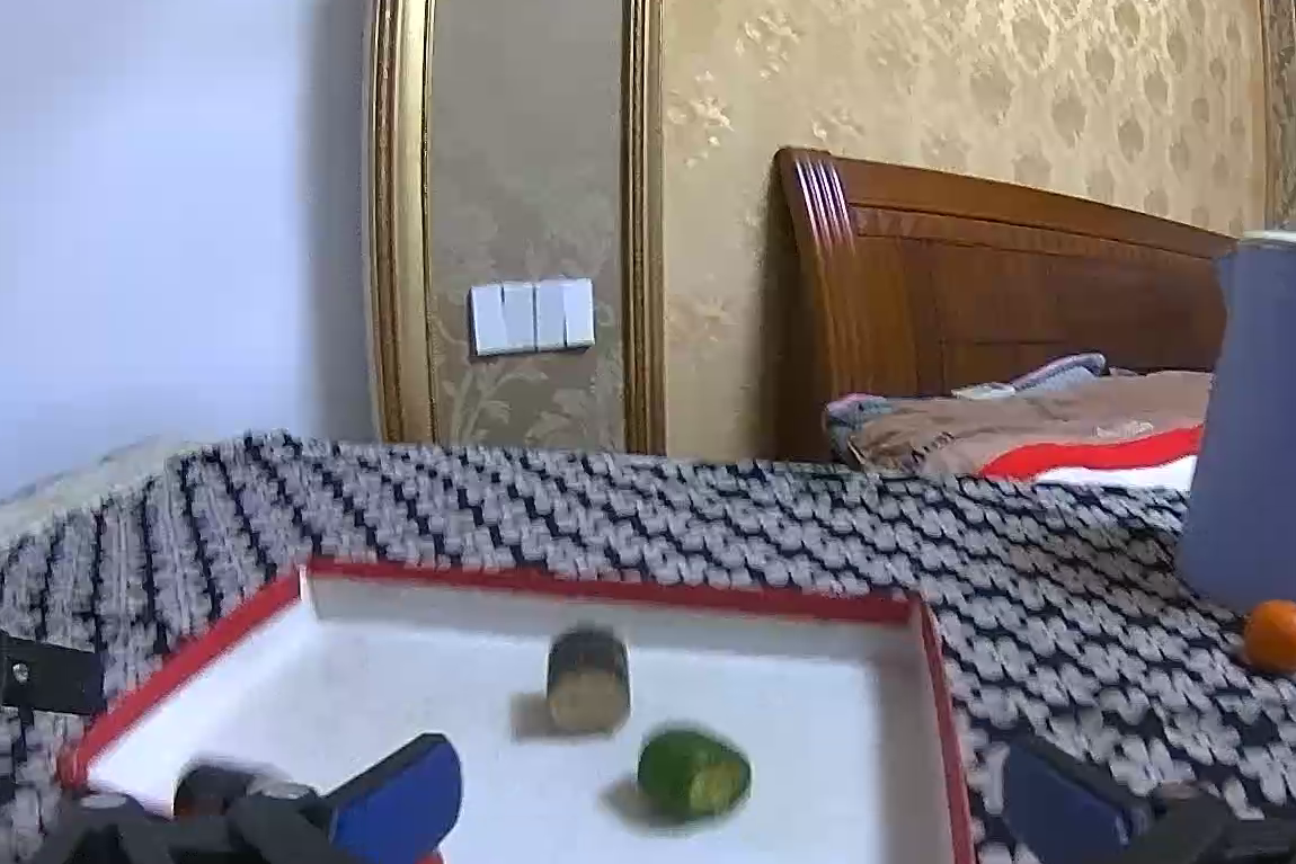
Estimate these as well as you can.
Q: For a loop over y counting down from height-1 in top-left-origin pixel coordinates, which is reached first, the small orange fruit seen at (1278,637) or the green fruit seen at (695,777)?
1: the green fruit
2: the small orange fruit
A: 1: the green fruit
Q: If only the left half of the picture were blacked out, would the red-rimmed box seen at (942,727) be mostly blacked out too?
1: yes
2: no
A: 2: no
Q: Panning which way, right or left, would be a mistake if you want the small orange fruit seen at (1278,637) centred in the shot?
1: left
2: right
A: 1: left
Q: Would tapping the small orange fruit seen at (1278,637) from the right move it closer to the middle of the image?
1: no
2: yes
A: 2: yes
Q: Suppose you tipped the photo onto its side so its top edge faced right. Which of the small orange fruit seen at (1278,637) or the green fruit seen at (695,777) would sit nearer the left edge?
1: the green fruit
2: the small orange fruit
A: 1: the green fruit
